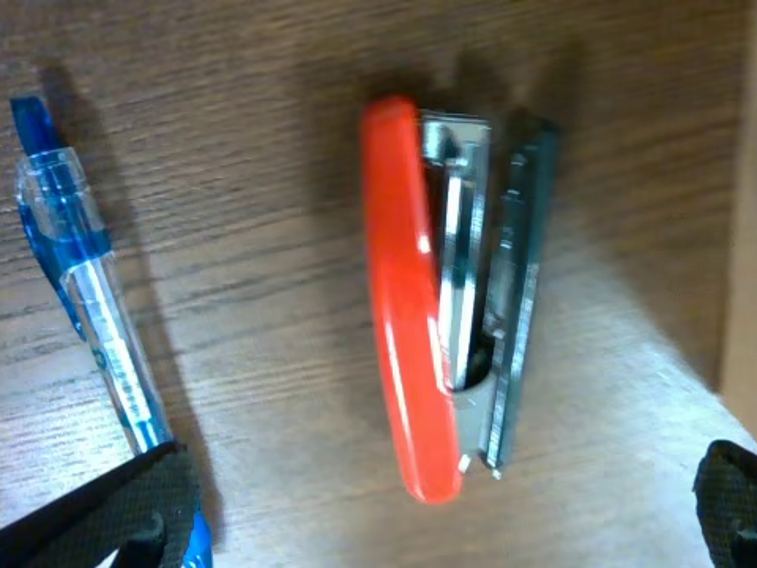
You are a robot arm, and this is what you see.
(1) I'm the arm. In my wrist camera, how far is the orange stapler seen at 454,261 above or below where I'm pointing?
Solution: 2.6 cm up in the tool frame.
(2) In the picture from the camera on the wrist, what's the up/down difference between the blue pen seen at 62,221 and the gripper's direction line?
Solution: Should be 3.7 cm up.
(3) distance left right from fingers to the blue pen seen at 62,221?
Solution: Roughly 8.2 cm left.
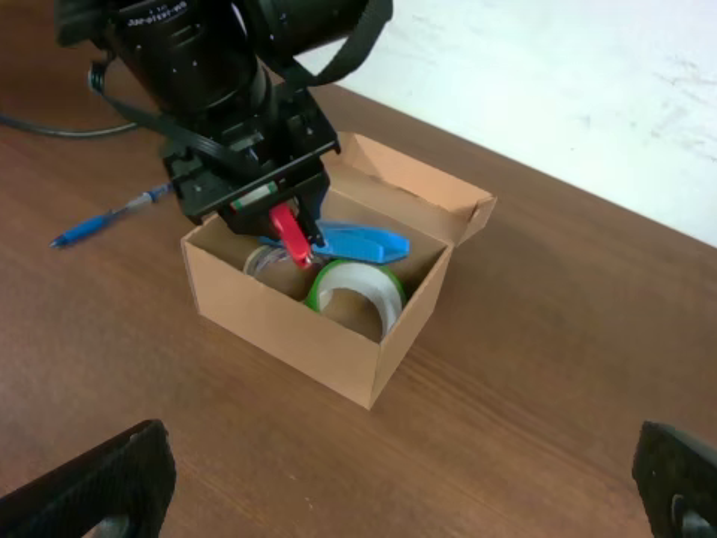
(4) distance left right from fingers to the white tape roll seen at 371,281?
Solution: Roughly 3.7 cm left.
